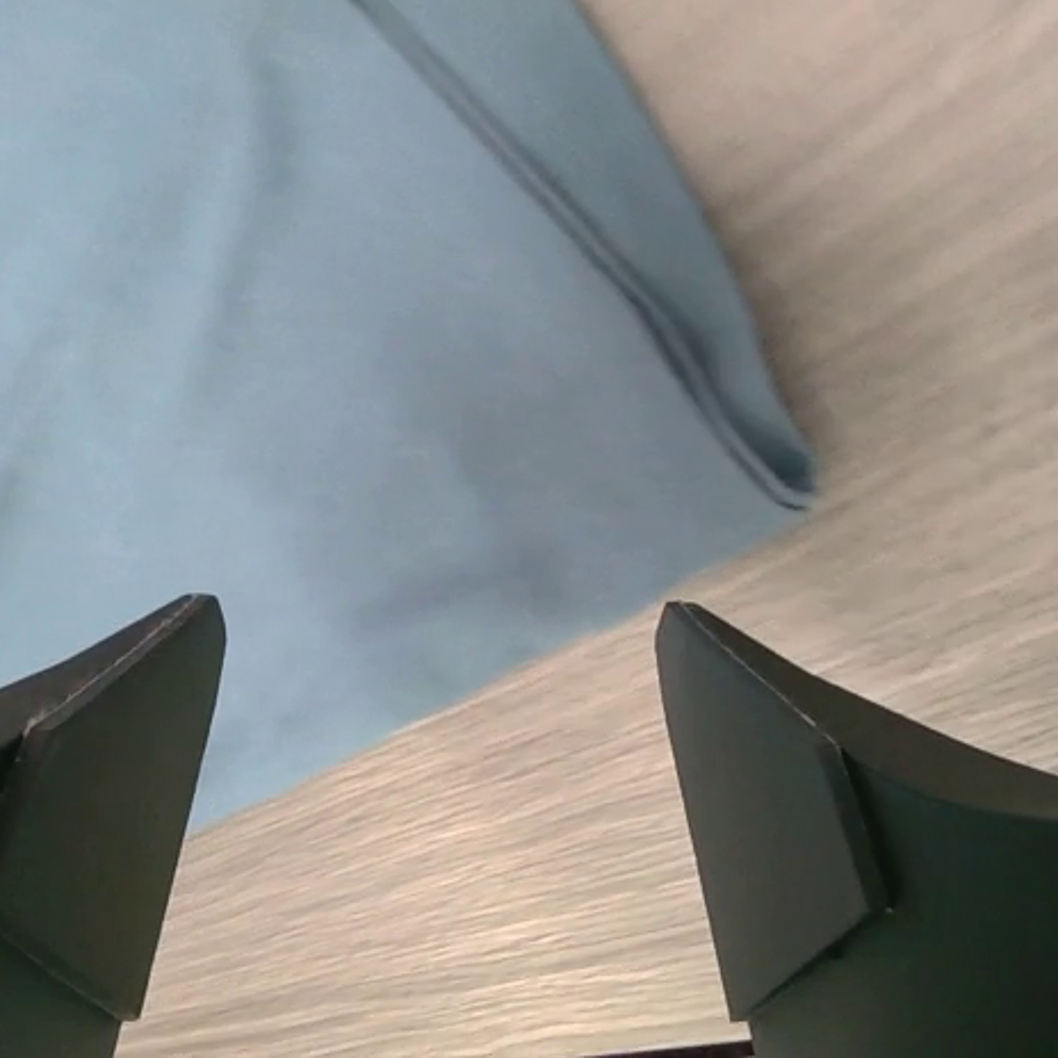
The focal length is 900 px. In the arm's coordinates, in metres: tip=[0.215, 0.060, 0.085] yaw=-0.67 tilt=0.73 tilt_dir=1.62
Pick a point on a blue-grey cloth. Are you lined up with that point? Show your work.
Blue-grey cloth: at (297, 293)
Spot straight below the gripper: (599, 497)
Gap right in the image ≈ -0.084 m
Gap up in the image ≈ 0.042 m
Image right, in the arm's axes = (cos(yaw), sin(yaw)) = (cos(-0.67), sin(-0.67)) = (0.784, -0.621)
Image up, in the arm's axes = (-sin(yaw), cos(yaw)) = (0.621, 0.784)
Move = gap right * image right + gap up * image up = -0.084 * (0.784, -0.621) + 0.042 * (0.621, 0.784) = (-0.040, 0.085) m
New position = tip + move = (0.215, 0.060) + (-0.040, 0.085) = (0.175, 0.145) m
Distance to move = sqrt((-0.040)^2 + 0.085^2) = 0.094 m
Lined up (within 0.02 m)? 0.094 >= 0.02, so no
